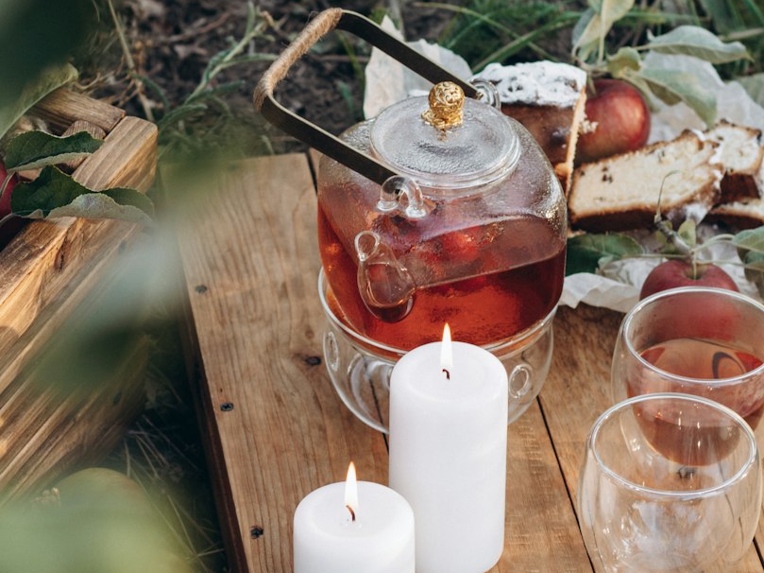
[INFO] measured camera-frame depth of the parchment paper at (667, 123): 123 cm
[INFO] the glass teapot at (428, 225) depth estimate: 96 cm
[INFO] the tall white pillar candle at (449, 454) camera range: 94 cm
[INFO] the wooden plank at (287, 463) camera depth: 104 cm
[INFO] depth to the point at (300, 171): 122 cm
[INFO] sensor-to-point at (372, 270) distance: 97 cm
